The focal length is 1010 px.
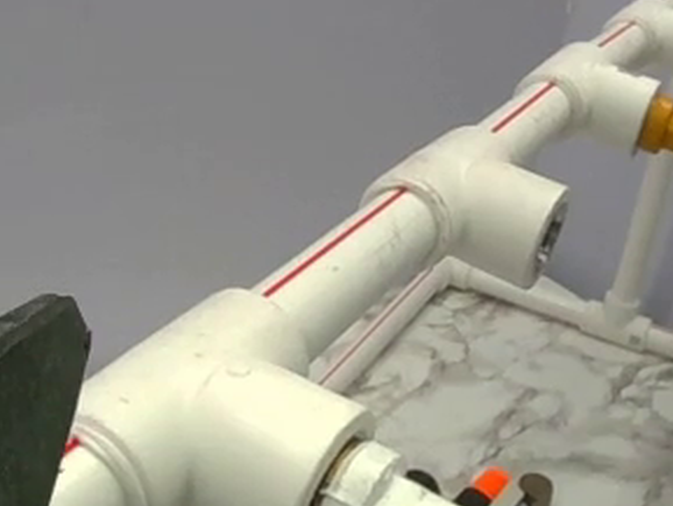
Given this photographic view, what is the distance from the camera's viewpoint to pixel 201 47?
2.576ft

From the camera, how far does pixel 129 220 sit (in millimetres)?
820

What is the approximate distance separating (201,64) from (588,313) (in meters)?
0.46

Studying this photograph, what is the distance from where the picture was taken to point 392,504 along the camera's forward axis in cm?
21.0

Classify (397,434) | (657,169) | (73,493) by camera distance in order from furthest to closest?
1. (657,169)
2. (397,434)
3. (73,493)

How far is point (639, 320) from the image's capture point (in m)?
0.98

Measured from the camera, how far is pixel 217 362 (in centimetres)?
22.5

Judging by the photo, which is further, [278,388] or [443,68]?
[443,68]

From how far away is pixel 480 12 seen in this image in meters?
0.95

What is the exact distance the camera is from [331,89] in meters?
0.89

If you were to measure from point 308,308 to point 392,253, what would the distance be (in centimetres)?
4.8

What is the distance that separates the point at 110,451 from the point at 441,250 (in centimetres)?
15.0

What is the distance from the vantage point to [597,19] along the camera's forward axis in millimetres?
1023

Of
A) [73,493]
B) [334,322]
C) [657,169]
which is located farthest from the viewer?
[657,169]

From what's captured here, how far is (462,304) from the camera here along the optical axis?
1.04 m

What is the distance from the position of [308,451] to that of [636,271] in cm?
80.3

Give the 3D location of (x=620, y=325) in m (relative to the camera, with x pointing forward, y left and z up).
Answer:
(0.982, -0.283, -0.071)

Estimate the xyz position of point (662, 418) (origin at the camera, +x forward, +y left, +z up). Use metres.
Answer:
(0.894, -0.295, -0.149)

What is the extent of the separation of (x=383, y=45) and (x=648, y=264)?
380mm

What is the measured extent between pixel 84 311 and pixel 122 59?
21.2 centimetres

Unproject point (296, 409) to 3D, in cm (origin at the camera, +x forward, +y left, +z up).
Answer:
(21.6, 0.8, -3.3)

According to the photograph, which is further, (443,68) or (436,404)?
(443,68)

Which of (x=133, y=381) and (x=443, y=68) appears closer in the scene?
(x=133, y=381)
